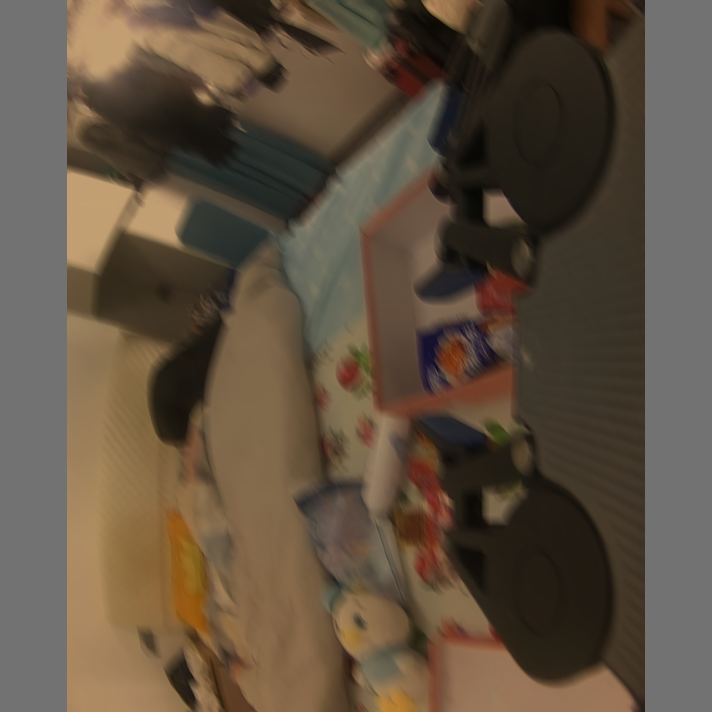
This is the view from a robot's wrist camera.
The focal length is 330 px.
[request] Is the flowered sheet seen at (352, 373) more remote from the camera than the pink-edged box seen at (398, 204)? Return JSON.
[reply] {"value": true}
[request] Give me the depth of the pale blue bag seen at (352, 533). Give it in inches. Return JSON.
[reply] {"value_in": 20.2}
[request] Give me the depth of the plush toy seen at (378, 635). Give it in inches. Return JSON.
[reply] {"value_in": 14.6}
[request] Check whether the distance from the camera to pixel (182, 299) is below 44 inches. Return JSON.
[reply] {"value": false}
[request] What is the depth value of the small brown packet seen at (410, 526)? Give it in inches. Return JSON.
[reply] {"value_in": 19.2}
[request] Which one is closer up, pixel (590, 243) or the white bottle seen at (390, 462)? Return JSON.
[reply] {"value": "pixel (590, 243)"}
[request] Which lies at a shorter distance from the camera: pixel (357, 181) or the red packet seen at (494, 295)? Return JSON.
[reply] {"value": "red packet seen at (494, 295)"}
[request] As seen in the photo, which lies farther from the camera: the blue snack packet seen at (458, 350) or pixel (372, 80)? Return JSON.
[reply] {"value": "pixel (372, 80)"}
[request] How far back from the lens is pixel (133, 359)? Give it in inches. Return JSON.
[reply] {"value_in": 70.1}
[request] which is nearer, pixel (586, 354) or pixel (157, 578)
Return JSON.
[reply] {"value": "pixel (586, 354)"}
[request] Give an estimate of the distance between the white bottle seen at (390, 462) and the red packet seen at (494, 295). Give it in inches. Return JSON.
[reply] {"value_in": 11.8}
